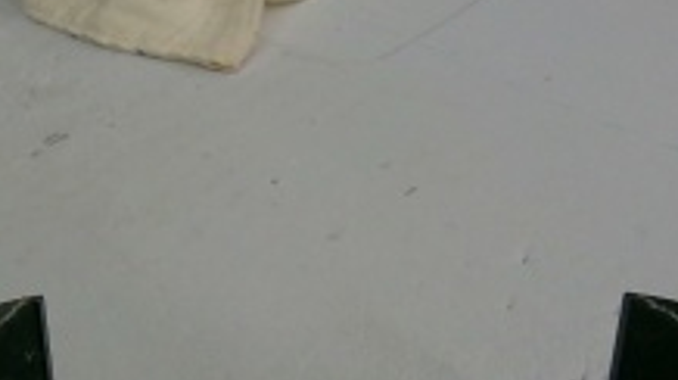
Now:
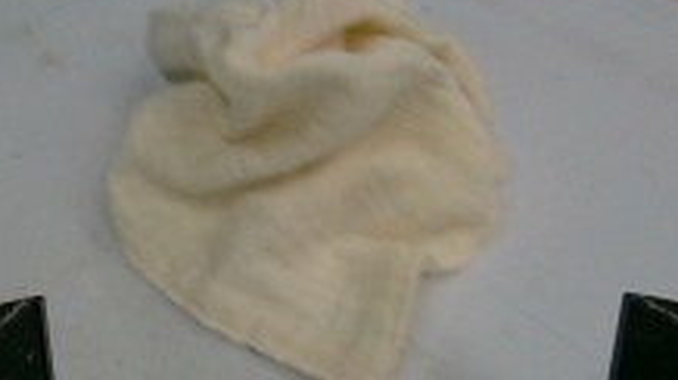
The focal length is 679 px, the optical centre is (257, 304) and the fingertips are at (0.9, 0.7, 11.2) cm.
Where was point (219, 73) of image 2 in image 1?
out of view
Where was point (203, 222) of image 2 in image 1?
out of view
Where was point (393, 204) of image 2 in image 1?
out of view
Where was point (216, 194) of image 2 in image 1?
out of view
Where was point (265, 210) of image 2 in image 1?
out of view
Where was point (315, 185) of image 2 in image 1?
out of view
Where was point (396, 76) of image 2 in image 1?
out of view
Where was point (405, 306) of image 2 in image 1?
[257, 5]
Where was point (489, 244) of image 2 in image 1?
out of view
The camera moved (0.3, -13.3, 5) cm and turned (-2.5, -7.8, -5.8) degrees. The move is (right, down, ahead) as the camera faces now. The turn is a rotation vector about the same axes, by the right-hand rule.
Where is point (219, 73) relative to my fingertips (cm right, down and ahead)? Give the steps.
Same point in image 1: out of view, so can't triangulate
Depth by eye ≈ 23.1 cm
Right of the camera = (x - centre x) · depth / focal length = (219 - 257) · 23.1 / 679 = -1.3 cm
Down from the camera = (y - centre y) · depth / focal length = (73 - 304) · 23.1 / 679 = -7.9 cm
From the fingertips = (right, down, depth) - fingertips = (-1.3, -7.9, 23.1) - (0.9, 0.7, 11.2) = (-2.2, -8.6, 11.9) cm
Would closing now pinch that exact spot? no
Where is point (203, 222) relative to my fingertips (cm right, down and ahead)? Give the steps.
Same point in image 1: out of view, so can't triangulate
Depth by eye ≈ 25.6 cm
Right of the camera = (x - centre x) · depth / focal length = (203 - 257) · 25.6 / 679 = -2.0 cm
Down from the camera = (y - centre y) · depth / focal length = (222 - 304) · 25.6 / 679 = -3.1 cm
From the fingertips = (right, down, depth) - fingertips = (-2.0, -3.1, 25.6) - (0.9, 0.7, 11.2) = (-2.9, -3.8, 14.4) cm
Would closing now pinch that exact spot? no
